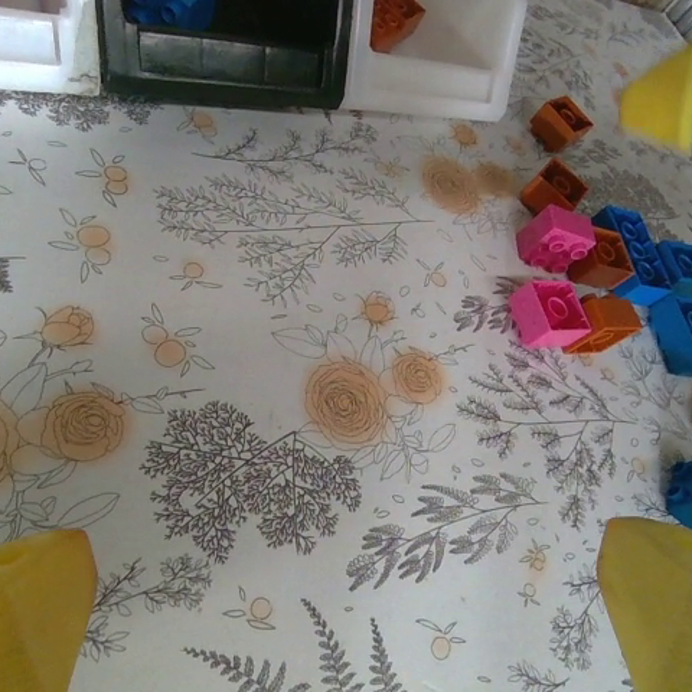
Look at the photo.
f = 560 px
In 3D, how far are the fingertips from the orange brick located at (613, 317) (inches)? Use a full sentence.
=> The straight-line distance between the gripper tips and the orange brick located at (613, 317) is 10.2 inches.
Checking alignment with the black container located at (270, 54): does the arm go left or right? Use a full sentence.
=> Relative to my fingers, the black container located at (270, 54) is on my left.
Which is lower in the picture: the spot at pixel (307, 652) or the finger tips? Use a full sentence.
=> The spot at pixel (307, 652) is lower in the picture.
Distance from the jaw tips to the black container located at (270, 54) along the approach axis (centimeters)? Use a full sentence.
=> The remaining forward travel before the fingers are even with the black container located at (270, 54) is 23.2 centimeters.
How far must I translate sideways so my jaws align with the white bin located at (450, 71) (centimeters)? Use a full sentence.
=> Laterally, the white bin located at (450, 71) lies away from the gripper tips by 6.4 centimeters right.
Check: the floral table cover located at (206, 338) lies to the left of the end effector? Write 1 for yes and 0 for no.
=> 1
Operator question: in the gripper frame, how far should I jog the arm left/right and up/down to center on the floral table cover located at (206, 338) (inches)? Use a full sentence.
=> To center the floral table cover located at (206, 338) on the tool axis, the gripper moves 2.2 inches left and 1.1 inches down.
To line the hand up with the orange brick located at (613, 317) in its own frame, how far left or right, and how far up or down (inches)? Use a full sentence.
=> The in-plane displacement from the gripper axis to the orange brick located at (613, 317) amounts to 5.8 inches right and 1.8 inches down.
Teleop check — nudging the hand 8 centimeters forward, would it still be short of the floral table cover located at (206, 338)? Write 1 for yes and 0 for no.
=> 1
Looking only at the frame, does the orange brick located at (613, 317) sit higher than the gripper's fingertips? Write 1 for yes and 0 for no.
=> 1.
